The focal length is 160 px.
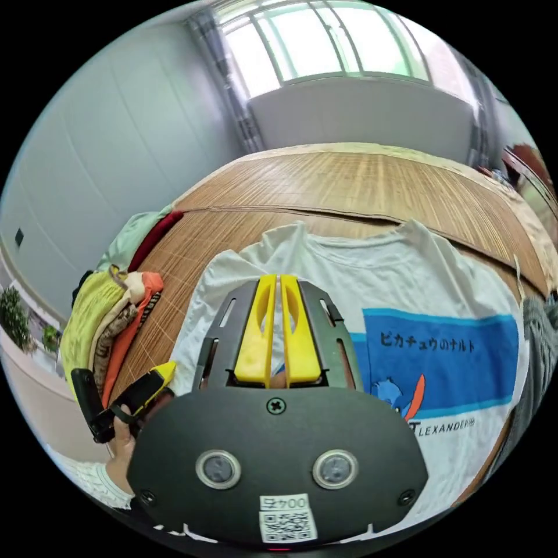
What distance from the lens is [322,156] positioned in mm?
673

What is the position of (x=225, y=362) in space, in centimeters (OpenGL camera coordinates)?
(-2.3, -3.4, -6.2)

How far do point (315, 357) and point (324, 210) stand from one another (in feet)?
1.274

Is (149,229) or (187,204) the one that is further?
(187,204)

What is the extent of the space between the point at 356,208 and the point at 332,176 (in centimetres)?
24.0

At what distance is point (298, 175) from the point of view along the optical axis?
557 millimetres

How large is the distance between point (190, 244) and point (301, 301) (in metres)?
0.467

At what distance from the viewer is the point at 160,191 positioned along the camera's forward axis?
117.2cm

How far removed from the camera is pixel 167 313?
30.1cm

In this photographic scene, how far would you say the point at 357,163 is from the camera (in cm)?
54.3

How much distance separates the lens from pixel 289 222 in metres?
0.379

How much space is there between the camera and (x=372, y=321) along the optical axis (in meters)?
0.201

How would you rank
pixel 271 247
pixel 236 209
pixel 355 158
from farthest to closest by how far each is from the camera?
pixel 355 158, pixel 236 209, pixel 271 247

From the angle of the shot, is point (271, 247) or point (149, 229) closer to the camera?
point (271, 247)

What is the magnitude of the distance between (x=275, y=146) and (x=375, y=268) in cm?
211.2

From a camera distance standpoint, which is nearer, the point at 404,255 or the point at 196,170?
the point at 404,255

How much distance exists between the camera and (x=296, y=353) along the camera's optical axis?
6.7 cm

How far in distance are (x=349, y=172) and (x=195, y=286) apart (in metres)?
0.638

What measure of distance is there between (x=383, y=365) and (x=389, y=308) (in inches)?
3.25

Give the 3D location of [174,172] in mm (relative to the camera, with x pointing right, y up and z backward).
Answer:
(-1081, 1121, -1200)

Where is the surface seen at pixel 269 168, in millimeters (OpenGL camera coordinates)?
(-57, 573, -696)

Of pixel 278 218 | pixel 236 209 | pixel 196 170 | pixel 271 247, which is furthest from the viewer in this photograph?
pixel 196 170

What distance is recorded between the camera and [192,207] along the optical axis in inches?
25.54
